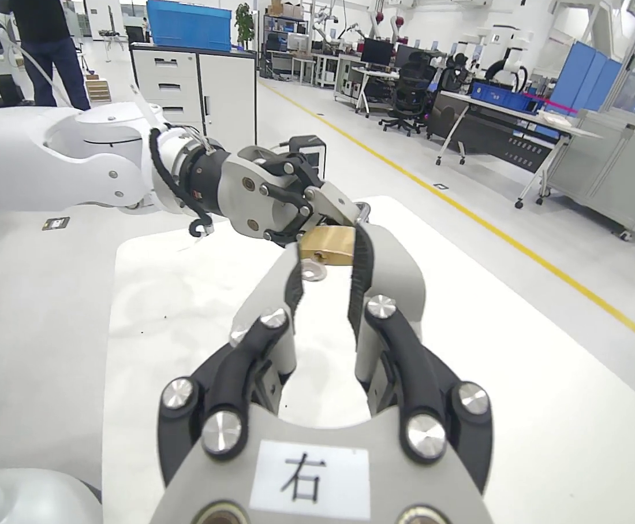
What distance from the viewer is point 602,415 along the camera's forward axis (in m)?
0.31

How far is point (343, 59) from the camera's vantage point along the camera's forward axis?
4.75 meters

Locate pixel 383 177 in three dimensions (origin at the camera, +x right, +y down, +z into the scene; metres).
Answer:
(0.669, -0.839, 2.649)

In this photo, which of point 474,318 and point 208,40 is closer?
point 474,318

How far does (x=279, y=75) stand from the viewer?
219.71 inches

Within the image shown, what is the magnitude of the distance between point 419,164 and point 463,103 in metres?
1.07

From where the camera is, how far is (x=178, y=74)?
1.70m

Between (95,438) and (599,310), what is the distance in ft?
7.80

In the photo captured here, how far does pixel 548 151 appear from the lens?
7.594 feet

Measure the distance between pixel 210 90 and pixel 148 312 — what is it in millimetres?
2029

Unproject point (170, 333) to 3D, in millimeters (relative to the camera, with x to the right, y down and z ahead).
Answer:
(-191, 93, 358)

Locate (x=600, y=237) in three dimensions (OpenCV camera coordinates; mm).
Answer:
(2340, -197, 2129)

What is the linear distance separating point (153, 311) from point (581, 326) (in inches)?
75.00

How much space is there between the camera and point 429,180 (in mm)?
2680

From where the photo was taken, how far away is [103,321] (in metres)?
1.09

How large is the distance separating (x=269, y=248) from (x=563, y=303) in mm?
1789

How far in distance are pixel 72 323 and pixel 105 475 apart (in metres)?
1.15

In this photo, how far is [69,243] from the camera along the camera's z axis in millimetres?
1399

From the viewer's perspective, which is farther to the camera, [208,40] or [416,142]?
[416,142]

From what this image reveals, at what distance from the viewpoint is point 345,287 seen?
0.44 metres

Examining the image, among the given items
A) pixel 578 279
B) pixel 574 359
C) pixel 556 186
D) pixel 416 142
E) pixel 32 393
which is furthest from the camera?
pixel 416 142

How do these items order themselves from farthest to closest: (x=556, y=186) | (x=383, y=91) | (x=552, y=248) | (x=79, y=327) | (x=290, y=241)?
(x=383, y=91) > (x=556, y=186) > (x=552, y=248) > (x=79, y=327) > (x=290, y=241)

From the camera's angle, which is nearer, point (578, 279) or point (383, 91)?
point (578, 279)
